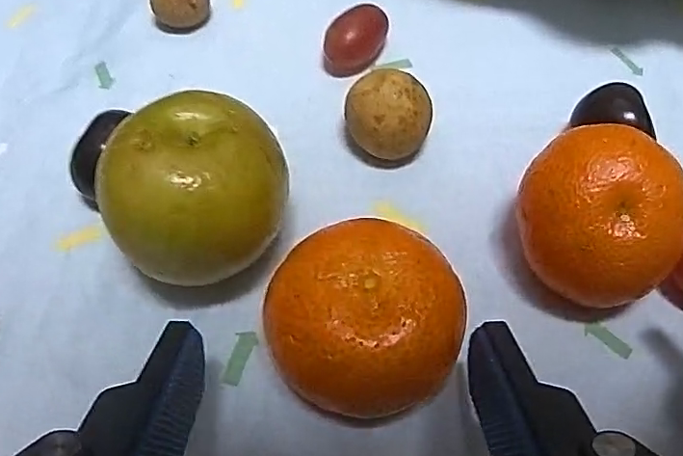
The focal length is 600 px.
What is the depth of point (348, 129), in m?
0.183
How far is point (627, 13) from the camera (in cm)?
21.6
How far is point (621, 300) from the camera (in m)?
0.132
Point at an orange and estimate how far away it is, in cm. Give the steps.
Pixel: (366, 308)
Opposite edges: (277, 366), (452, 270)
Apparent size = sqrt((452 - 277)^2 + (366 - 270)^2) = 200 px
Real size ≈ 4.2 cm
Depth = focal length * real size / apparent size = 600 * 4.2 / 200 = 12.6 cm
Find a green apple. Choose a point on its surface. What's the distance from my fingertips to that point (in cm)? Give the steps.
Where the fingertips would meet: at (333, 340), depth ≈ 13.1 cm
Green apple: at (189, 173), depth ≈ 12.7 cm
Ahead = object depth - fingertip depth = 12.7 - 13.1 = -0.4 cm
Right of the fingertips ≈ -3.1 cm
Down from the fingertips ≈ -3.7 cm
Straight-line distance = sqrt(ahead^2 + right^2 + down^2) = sqrt((-0.4)^2 + (-3.1)^2 + (-3.7)^2) = 4.8 cm
